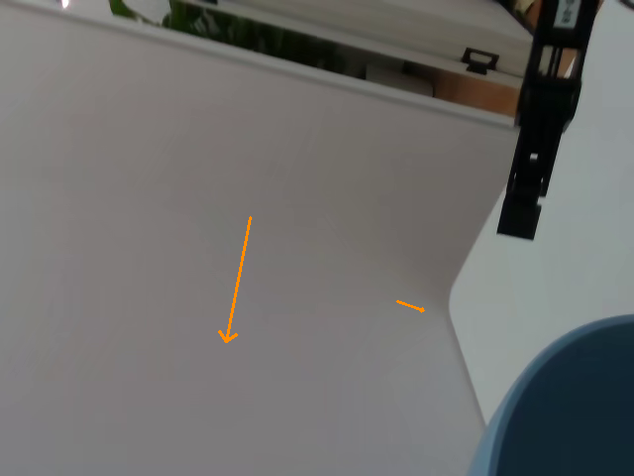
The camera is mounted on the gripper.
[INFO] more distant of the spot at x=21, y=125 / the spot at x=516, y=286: the spot at x=21, y=125
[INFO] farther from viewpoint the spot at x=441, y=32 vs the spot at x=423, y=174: the spot at x=441, y=32
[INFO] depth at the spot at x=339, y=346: 0.641 meters
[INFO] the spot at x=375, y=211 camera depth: 0.899 meters
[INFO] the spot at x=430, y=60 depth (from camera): 2.329 meters
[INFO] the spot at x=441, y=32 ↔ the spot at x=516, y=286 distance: 1.888 meters
